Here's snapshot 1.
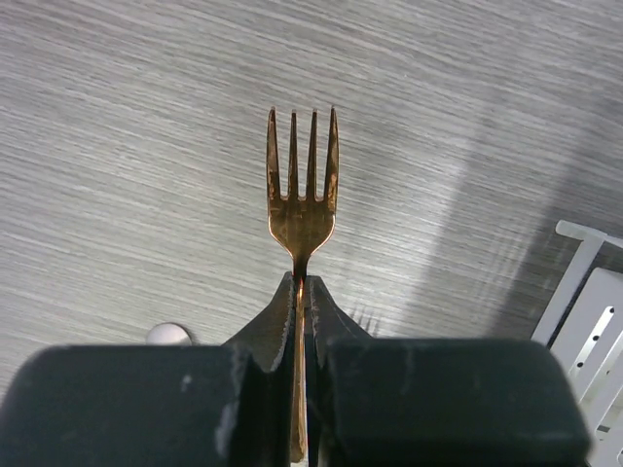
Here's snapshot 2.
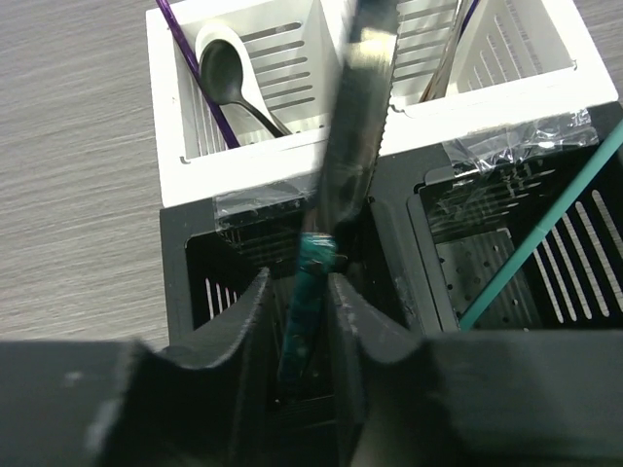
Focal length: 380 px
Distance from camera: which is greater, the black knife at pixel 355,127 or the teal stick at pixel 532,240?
the teal stick
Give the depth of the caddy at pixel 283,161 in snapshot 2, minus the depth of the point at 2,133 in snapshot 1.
-1.9 inches
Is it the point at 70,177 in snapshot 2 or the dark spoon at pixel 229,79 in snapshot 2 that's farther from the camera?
the point at 70,177 in snapshot 2
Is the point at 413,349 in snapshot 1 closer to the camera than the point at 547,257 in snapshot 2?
yes
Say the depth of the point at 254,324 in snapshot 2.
approx. 3.8 inches
